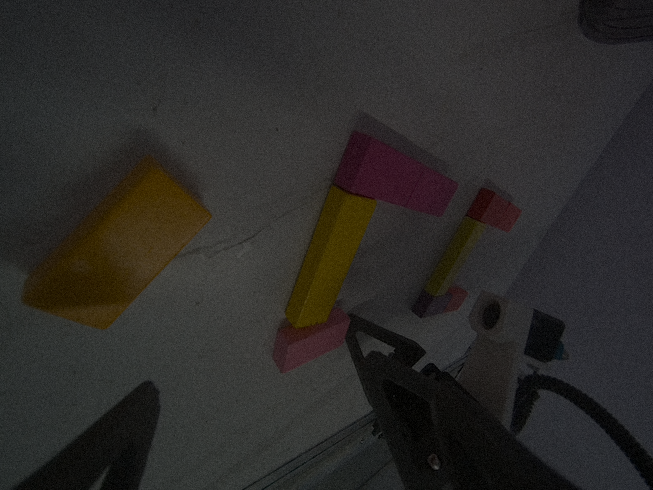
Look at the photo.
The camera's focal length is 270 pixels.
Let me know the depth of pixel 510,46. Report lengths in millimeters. about 208 mm
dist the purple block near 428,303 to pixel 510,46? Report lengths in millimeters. about 228 mm
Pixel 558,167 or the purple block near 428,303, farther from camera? pixel 558,167
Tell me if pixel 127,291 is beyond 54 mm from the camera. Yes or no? yes
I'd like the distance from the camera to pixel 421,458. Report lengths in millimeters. about 175 mm
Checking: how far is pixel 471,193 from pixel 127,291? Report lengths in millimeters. about 296 mm
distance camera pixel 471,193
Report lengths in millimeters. about 288 mm
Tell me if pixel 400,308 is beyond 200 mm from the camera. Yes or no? yes
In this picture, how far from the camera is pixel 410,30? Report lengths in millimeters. about 144 mm
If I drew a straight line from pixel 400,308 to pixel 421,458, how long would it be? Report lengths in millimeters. about 154 mm
